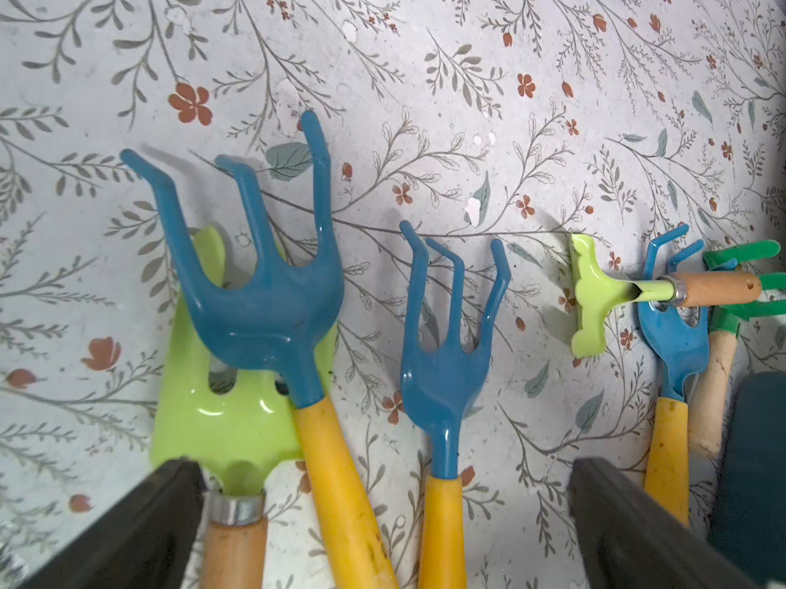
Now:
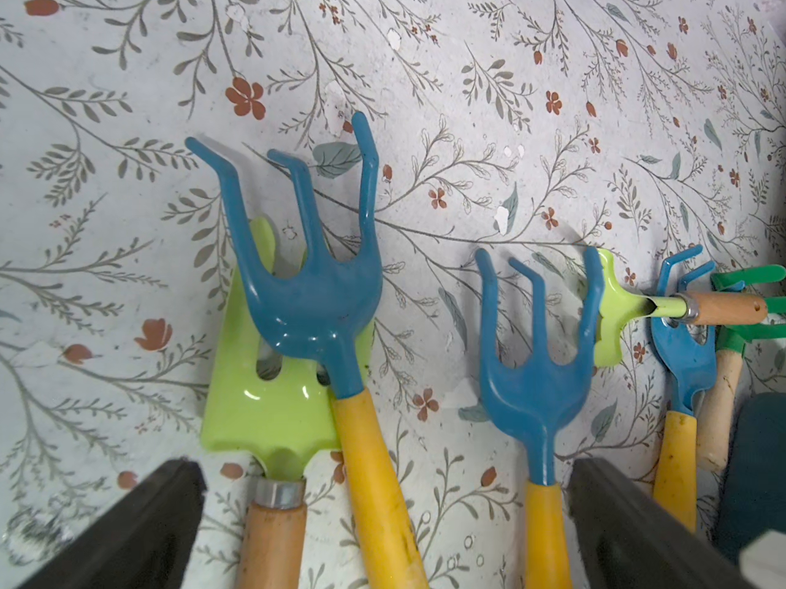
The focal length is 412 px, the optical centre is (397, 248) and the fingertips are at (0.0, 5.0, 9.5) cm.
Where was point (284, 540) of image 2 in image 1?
[242, 557]
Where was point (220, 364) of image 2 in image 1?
[168, 381]
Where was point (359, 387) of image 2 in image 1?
[319, 394]
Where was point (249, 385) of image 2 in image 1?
[202, 400]
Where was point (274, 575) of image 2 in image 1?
out of view
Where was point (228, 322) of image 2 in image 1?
[174, 337]
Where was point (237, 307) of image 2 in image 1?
[183, 321]
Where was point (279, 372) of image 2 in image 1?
[234, 384]
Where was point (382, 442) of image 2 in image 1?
[346, 449]
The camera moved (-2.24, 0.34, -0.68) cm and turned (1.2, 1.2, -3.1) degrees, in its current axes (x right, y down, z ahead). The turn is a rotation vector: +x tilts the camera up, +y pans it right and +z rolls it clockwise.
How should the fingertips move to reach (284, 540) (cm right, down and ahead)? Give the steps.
Match in image 1: (242, 557)
Lens distortion: small
Corrected for the turn = (242, 557) rotated by (-1.2, -1.2, 3.1) degrees = (212, 564)
Shift in x = 212 - 284 = -72 px
Pixels from centre = 212 - 397 = -185 px
Depth = (focal length * move right - pixels from centre * move ahead) / shift = (412 * (-2.24) - (-185) * (-0.68)) / (-72) = (-922.88 - 125.8) / (-72) = -1048.68 / (-72) = 14.6 cm
Right of the camera: about -3.9 cm
Down from the camera: about 9.7 cm
From the fingertips = (right, down, depth) - fingertips = (-3.9, 9.7, 14.6) - (0.0, 5.0, 9.5) = (-3.9, 4.7, 5.1) cm
If I closed now, would that point be between the fingertips? no
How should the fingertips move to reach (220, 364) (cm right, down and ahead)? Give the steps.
Match in image 1: (168, 381)
Lens distortion: small
Corrected for the turn = (168, 381) rotated by (-1.2, -1.2, 3.1) degrees = (148, 379)
Shift in x = 148 - 220 = -72 px
Pixels from centre = 148 - 397 = -249 px
Depth = (focal length * move right - pixels from centre * move ahead) / shift = (412 * (-2.24) - (-249) * (-0.68)) / (-72) = (-922.88 - 169.32) / (-72) = -1092.2 / (-72) = 15.2 cm
Right of the camera: about -6.4 cm
Down from the camera: about 4.0 cm
From the fingertips = (right, down, depth) - fingertips = (-6.4, 4.0, 15.2) - (0.0, 5.0, 9.5) = (-6.4, -1.0, 5.7) cm
If I closed now, would that point be between the fingertips? no
